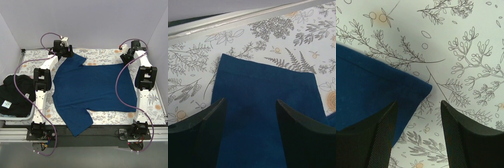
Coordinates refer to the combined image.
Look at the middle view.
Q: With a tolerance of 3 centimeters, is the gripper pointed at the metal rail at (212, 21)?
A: no
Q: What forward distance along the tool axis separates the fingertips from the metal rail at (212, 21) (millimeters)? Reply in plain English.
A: The along-axis distance from the fingertips to the metal rail at (212, 21) works out to 129 millimeters.
